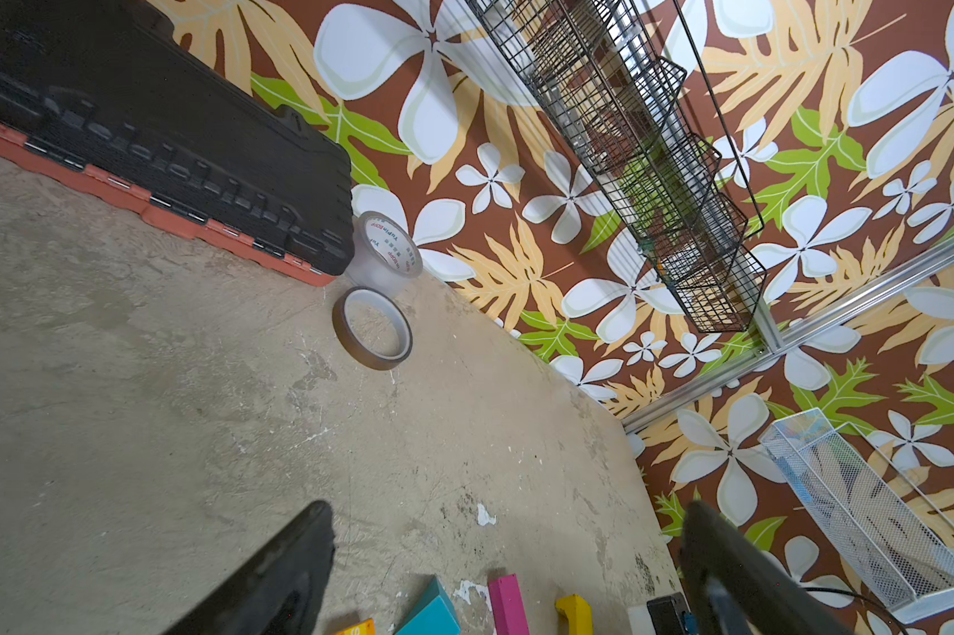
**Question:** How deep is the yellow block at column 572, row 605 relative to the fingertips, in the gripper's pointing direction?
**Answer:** Estimated 16.7 centimetres.

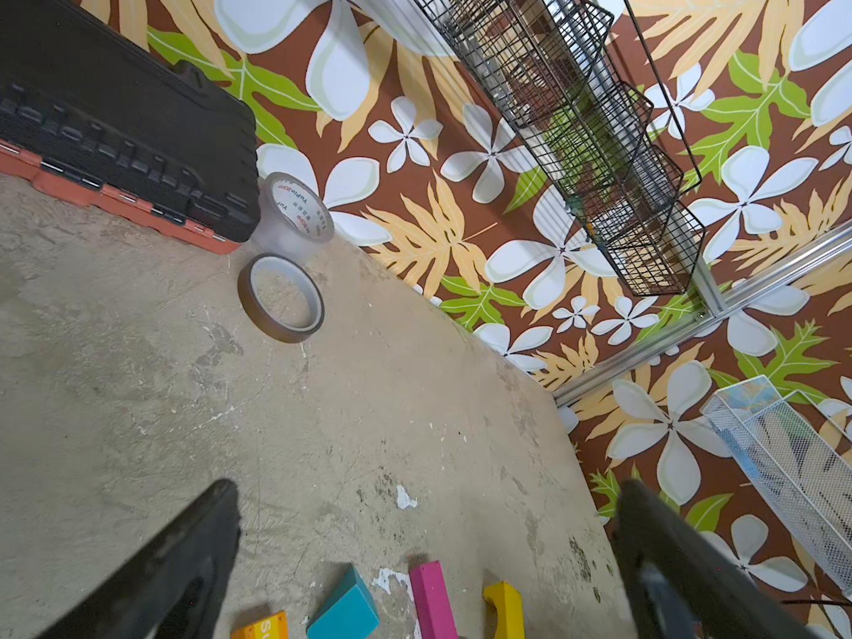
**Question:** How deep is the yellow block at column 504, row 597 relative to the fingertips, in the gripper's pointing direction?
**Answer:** Estimated 16.1 centimetres.

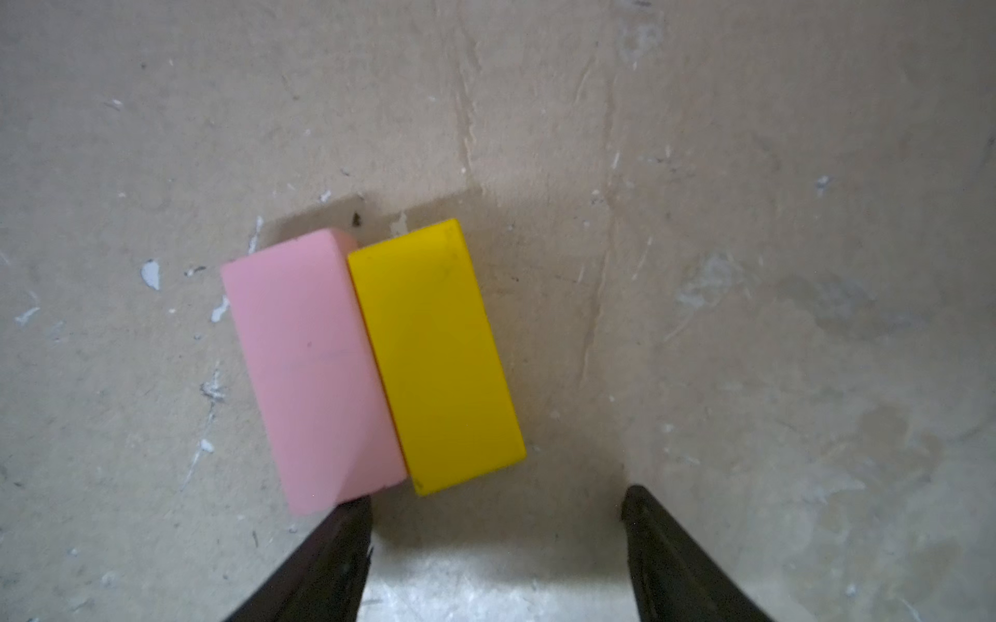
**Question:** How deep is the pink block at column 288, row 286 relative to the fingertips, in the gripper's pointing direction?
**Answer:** Estimated 1.7 centimetres.

